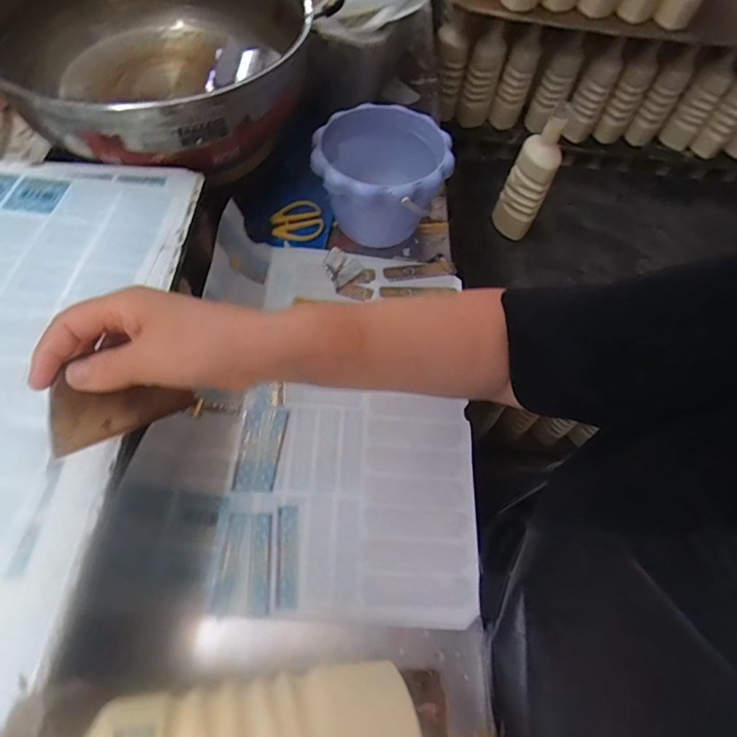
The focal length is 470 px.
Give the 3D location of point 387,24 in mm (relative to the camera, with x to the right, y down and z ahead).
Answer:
(24, -420, 572)

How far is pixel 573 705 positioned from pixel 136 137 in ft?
1.741

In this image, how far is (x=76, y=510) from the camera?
12.14 inches

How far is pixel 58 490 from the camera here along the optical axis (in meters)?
0.314

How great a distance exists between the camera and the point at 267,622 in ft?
1.254

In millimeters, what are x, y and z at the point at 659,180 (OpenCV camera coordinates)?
(711, -459, 1145)

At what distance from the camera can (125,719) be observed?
9.40 inches

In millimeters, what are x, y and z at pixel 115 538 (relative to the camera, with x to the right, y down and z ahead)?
(-209, 140, 387)

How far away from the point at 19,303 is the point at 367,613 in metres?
0.381

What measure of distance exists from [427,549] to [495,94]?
110.2 centimetres

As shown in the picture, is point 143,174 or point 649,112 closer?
point 143,174

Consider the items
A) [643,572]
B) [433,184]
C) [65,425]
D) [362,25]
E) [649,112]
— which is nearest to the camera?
[643,572]

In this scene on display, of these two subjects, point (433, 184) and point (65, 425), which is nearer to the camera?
point (65, 425)

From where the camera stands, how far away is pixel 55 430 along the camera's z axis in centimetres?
28.2

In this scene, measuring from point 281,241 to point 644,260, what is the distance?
820 millimetres

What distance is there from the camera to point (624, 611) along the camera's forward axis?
0.775ft

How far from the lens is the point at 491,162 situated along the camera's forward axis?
44.81 inches

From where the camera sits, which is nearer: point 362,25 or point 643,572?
point 643,572

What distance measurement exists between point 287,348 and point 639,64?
46.77 inches

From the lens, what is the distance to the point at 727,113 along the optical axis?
1133mm

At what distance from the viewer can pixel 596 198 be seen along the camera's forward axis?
3.558 feet

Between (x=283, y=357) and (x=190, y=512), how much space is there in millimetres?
217

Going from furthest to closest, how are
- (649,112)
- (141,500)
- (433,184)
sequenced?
(649,112) > (433,184) > (141,500)
